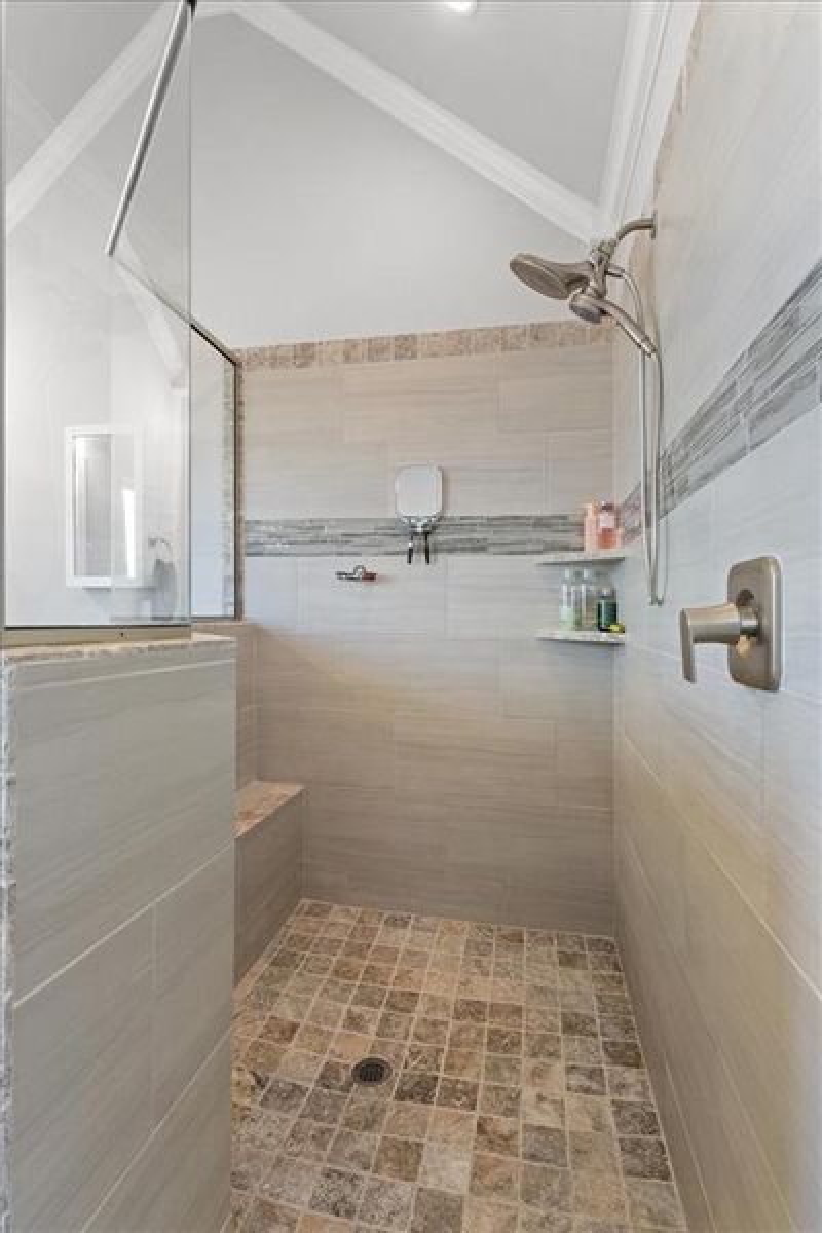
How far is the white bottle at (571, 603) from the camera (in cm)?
206.6
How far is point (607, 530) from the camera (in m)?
1.988
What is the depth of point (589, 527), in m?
2.021
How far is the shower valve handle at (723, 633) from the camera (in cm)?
74.2
